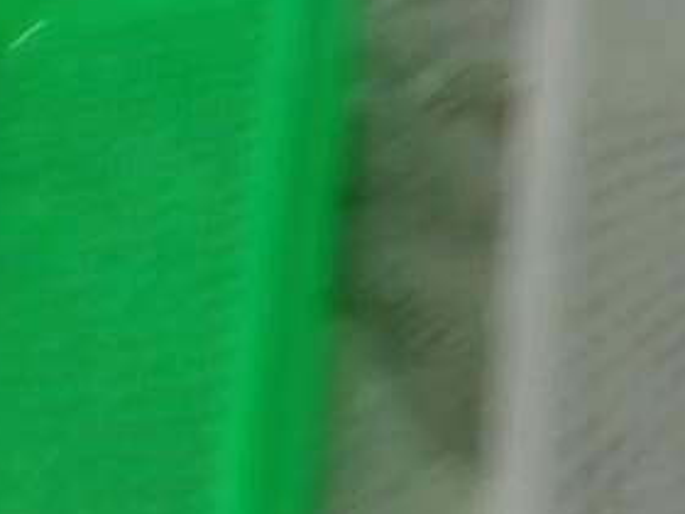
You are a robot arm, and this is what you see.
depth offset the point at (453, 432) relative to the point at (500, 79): -59 millimeters
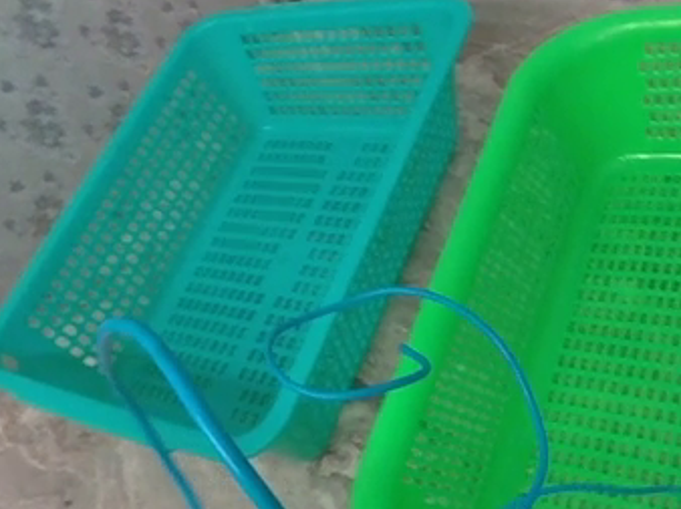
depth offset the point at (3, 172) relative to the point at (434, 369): 282 millimeters
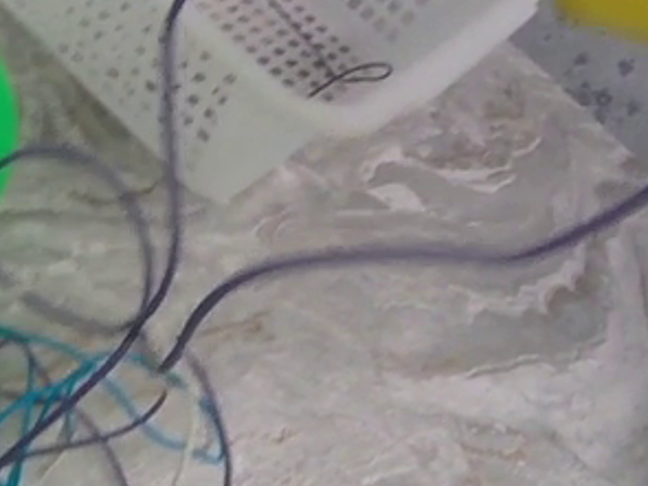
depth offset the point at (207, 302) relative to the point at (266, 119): 48 millimeters
